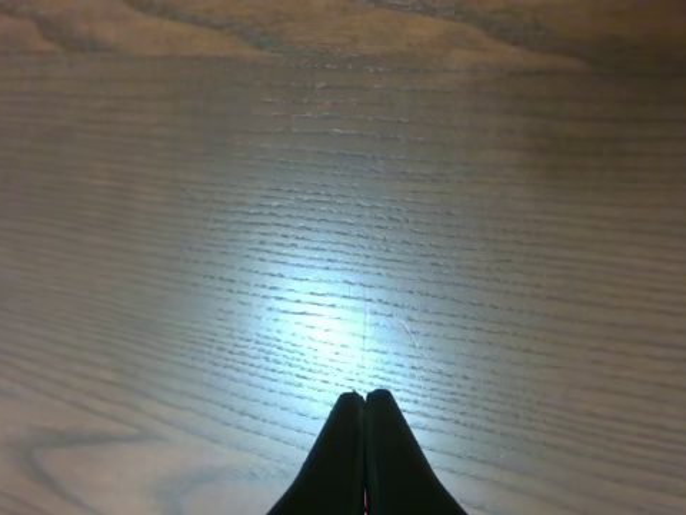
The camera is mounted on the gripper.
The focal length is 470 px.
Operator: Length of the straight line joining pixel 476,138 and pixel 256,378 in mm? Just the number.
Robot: 137
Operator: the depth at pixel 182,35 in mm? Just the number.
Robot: 174
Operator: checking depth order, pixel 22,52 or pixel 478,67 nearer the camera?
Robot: pixel 478,67
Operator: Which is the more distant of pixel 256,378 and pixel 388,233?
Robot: pixel 256,378
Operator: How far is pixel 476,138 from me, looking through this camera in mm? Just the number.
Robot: 154
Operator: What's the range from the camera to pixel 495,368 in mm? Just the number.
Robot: 175
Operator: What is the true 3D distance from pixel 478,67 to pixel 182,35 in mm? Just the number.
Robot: 110
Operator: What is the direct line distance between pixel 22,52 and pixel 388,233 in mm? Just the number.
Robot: 172
